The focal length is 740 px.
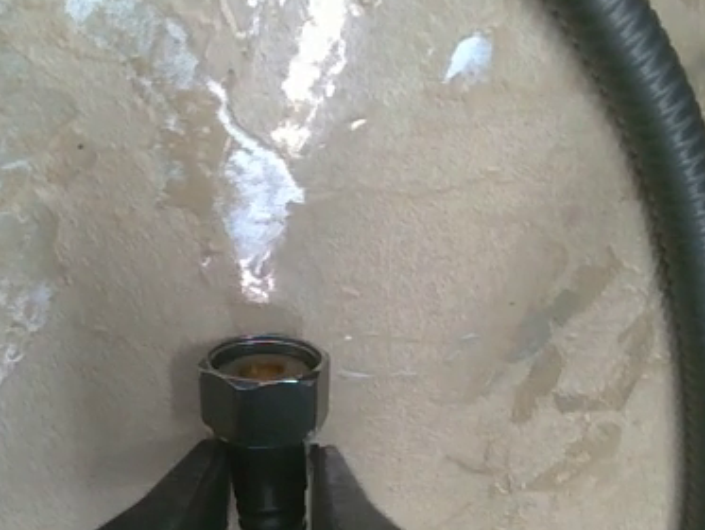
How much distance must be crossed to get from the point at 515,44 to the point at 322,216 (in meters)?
0.048

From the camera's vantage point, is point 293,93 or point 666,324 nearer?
point 293,93

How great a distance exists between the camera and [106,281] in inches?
5.14

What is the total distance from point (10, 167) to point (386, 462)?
9.6 centimetres

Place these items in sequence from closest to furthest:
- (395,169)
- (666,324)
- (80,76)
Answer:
(80,76)
(395,169)
(666,324)

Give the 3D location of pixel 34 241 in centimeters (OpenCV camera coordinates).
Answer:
(-5.5, -0.4, 12.5)

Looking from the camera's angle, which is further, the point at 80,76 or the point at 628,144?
the point at 628,144

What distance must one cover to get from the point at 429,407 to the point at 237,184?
0.065 metres

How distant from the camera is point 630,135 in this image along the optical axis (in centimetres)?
15.2

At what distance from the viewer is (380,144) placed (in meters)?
0.141

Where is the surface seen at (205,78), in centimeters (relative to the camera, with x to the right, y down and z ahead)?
(-2.5, -3.1, 12.7)

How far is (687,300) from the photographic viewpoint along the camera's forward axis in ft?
0.543

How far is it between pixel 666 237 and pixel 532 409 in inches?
1.85

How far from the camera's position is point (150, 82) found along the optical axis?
12.5 centimetres

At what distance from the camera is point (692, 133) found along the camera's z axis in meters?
0.150

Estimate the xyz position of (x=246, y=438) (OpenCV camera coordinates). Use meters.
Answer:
(-0.018, 0.030, 0.126)

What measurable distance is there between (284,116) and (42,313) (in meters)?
0.056

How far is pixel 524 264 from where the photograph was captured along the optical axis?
15.8 centimetres

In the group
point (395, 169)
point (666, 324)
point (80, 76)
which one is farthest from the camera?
point (666, 324)

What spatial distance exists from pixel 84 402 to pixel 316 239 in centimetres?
5.4

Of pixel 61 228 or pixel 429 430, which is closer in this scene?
pixel 61 228

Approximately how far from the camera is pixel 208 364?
0.427ft

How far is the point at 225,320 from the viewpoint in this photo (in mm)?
140
